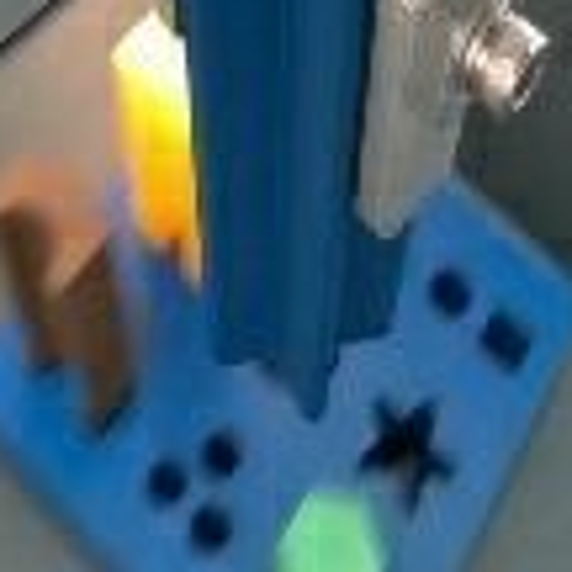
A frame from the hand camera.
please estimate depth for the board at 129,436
Close to 39.1 cm.

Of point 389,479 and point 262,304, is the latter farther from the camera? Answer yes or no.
no

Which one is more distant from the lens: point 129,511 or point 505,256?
Point 505,256 is further away.

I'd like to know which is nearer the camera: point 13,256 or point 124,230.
Pretty sure it's point 13,256.

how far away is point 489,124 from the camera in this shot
Close to 48.9 cm.

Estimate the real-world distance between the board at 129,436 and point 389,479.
About 12.3 cm, straight-line.

